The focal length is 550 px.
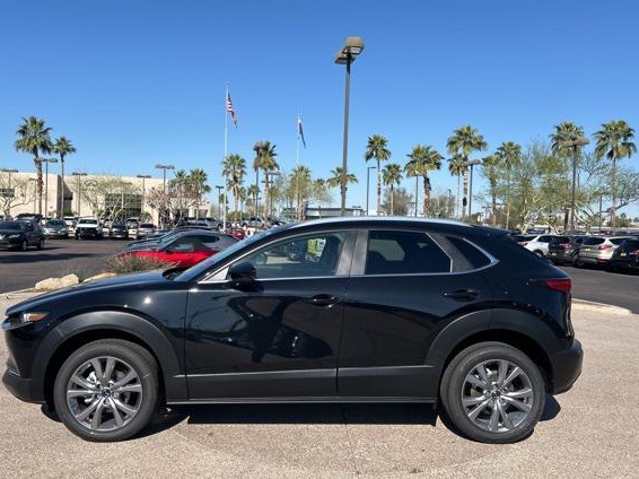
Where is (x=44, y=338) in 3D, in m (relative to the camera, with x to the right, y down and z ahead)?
(-1.99, 0.71, 3.91)

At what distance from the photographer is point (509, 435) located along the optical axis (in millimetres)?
4127

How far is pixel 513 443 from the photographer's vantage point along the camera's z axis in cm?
414

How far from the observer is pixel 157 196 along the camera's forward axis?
68300 millimetres

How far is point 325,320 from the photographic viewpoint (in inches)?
157

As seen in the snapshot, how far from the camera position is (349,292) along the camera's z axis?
403 centimetres

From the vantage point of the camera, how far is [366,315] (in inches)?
158

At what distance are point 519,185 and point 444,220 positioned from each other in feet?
148

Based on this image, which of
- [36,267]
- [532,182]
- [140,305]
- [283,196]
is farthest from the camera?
[283,196]

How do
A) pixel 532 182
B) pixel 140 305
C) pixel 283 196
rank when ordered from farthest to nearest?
pixel 283 196
pixel 532 182
pixel 140 305

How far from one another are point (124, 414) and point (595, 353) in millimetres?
5758

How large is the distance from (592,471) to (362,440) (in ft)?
5.05

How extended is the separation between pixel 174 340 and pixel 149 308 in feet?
0.95

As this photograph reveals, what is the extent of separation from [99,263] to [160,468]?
652 inches

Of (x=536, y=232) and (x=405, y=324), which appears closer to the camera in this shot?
(x=405, y=324)

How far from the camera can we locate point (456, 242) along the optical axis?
4.33 meters

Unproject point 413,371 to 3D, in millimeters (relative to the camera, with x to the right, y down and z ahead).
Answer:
(689, 964, 4048)

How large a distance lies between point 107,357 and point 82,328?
11.0 inches

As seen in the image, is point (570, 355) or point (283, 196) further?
point (283, 196)

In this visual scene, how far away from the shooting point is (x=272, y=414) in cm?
459

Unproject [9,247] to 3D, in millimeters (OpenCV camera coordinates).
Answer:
(-15677, 432, 27251)

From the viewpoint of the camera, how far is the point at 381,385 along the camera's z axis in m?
4.03

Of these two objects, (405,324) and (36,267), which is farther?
(36,267)
